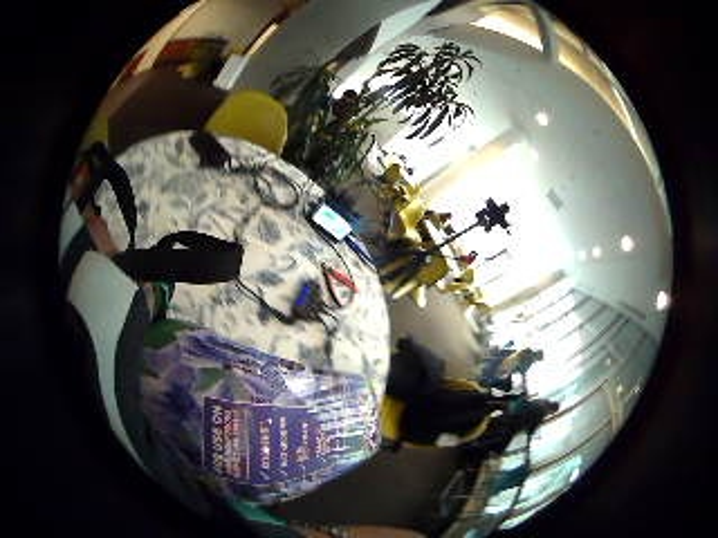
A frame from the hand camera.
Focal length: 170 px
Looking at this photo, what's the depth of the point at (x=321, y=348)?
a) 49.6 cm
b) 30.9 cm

b) 30.9 cm

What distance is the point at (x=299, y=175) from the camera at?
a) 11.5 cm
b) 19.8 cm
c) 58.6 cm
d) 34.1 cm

c) 58.6 cm

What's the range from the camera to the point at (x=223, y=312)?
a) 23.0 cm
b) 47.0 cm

a) 23.0 cm

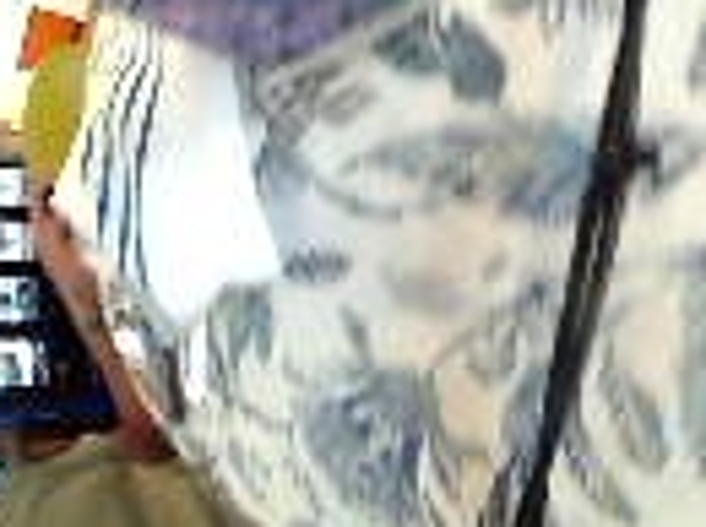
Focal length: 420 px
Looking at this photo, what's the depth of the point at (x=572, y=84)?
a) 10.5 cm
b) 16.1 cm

a) 10.5 cm

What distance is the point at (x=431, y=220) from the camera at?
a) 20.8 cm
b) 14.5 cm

b) 14.5 cm

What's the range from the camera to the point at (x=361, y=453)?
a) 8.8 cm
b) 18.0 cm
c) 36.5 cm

b) 18.0 cm

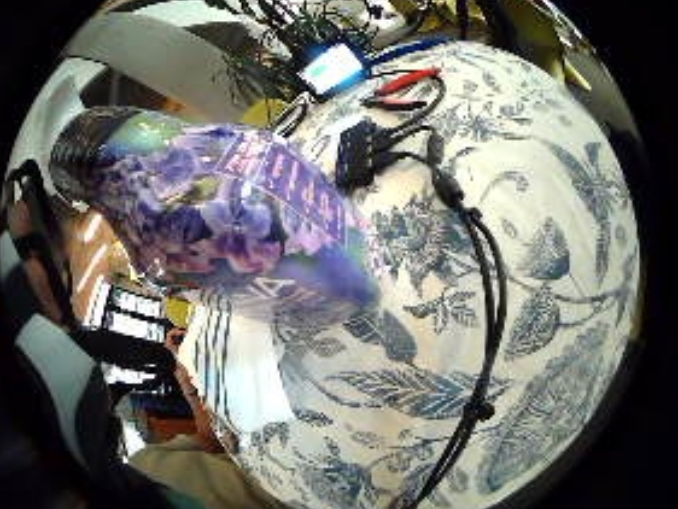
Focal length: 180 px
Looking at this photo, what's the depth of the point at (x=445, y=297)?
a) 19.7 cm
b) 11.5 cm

b) 11.5 cm

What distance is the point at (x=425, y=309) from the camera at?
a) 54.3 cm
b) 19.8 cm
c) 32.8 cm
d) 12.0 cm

d) 12.0 cm

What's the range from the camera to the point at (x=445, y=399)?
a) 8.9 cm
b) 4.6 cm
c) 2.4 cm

a) 8.9 cm

